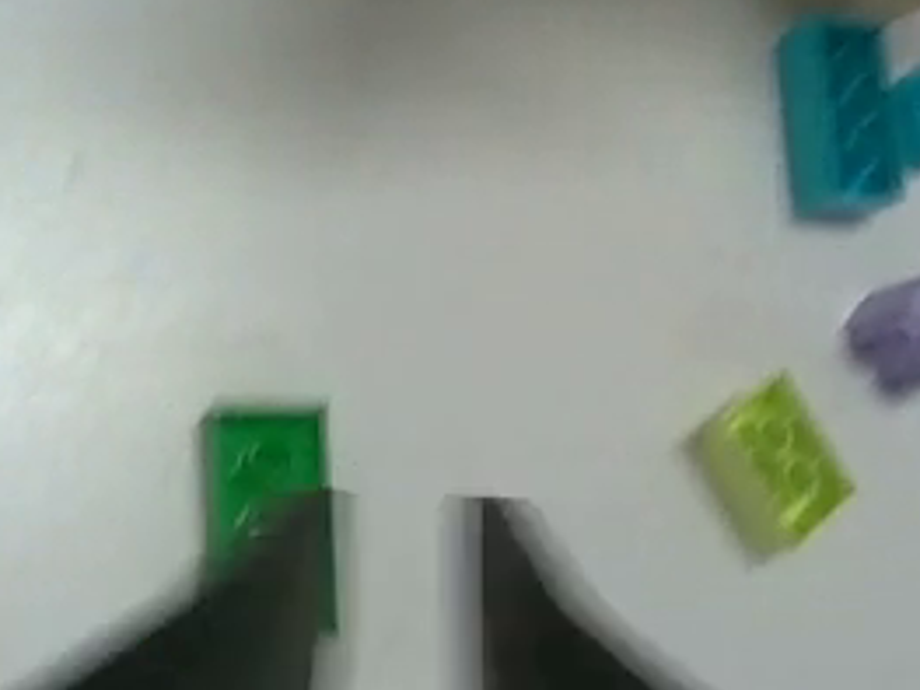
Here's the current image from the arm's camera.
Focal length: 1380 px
If the box drawn around the small lime brick located at (764, 453) is expanded until it covers the lilac brick located at (911, 330) too, which vertical edge of the box stays where it was, the left or right one?
left
In image coordinates where x increases rightward, what sign, positive or negative, does the horizontal displacement from the lilac brick located at (911, 330) to the small lime brick located at (764, 453) have?
negative
